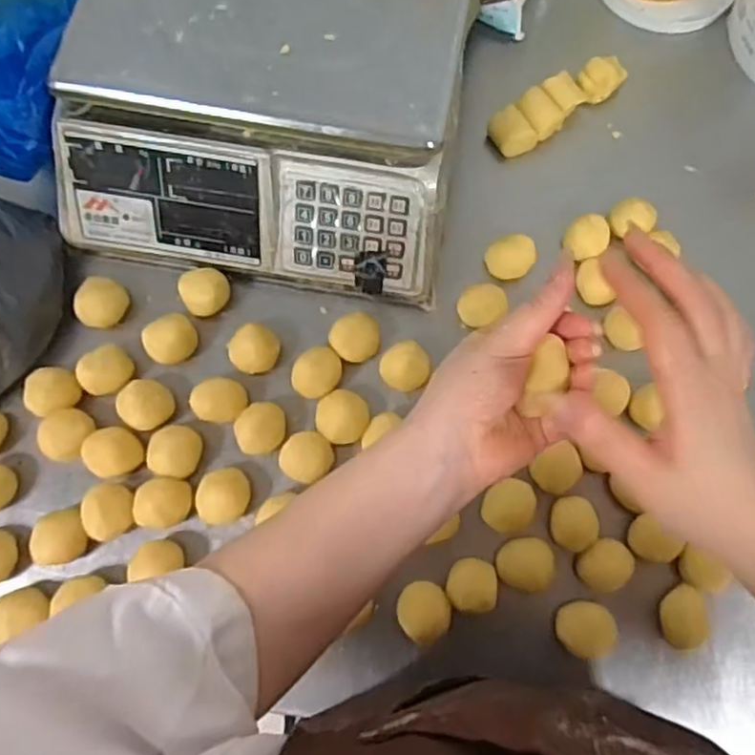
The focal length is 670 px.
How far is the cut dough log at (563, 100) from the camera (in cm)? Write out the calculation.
Edge pixels: (492, 146), (618, 60)
True span: about 15.1 cm
Span in the image = sqrt((618 - 492)^2 + (146 - 60)^2) = 153 px
Depth = focal length * true span / span in the image = 670 * 15.1 / 153 = 66.1 cm
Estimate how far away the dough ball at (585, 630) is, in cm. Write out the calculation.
Edge pixels: (554, 630), (617, 630)
True span: about 5.1 cm
Span in the image = 617 - 554 = 63 px
Depth = focal length * true span / span in the image = 670 * 5.1 / 63 = 54.2 cm
